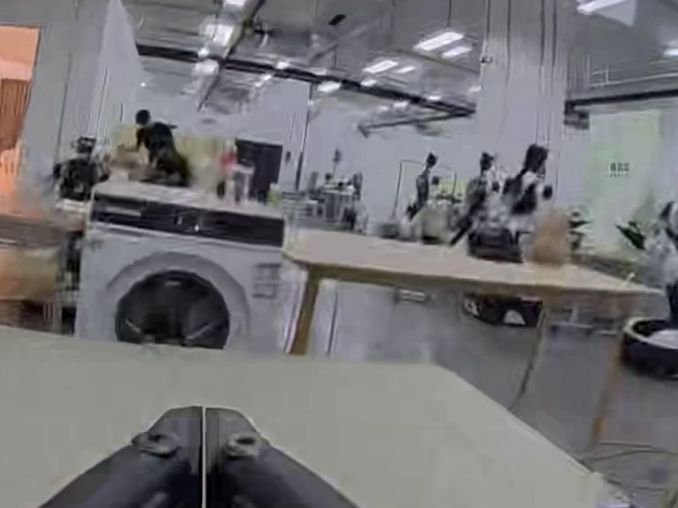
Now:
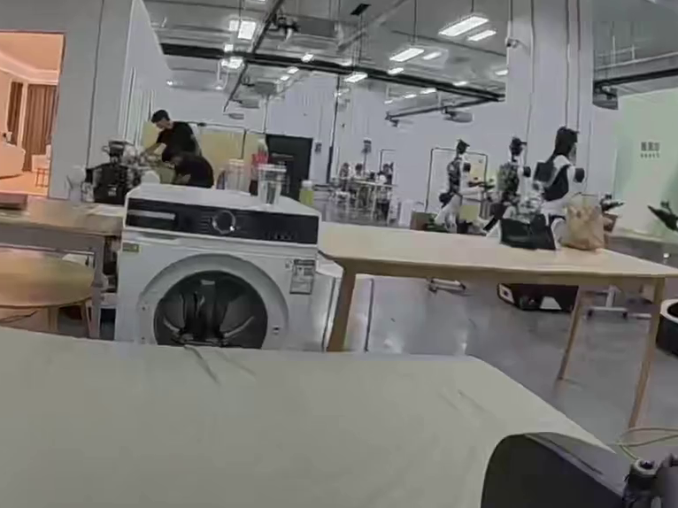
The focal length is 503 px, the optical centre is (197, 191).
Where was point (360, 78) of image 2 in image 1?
[333, 88]
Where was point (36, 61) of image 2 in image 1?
[10, 55]
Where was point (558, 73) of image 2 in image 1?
[531, 92]
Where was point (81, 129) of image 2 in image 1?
[52, 125]
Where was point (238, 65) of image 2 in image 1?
[212, 69]
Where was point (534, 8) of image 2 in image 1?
[510, 26]
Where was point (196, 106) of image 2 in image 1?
[169, 109]
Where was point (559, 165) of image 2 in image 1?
[528, 182]
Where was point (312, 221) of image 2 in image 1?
[279, 225]
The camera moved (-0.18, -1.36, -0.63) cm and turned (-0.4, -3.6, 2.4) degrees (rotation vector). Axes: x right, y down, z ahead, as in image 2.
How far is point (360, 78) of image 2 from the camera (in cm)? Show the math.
Match in image 1: (333, 88)
Lens distortion: too large to triangulate
Depth ~ 782.9 cm
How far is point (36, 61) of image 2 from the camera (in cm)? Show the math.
Match in image 1: (10, 55)
Lens distortion: too large to triangulate
Depth ~ 686.5 cm
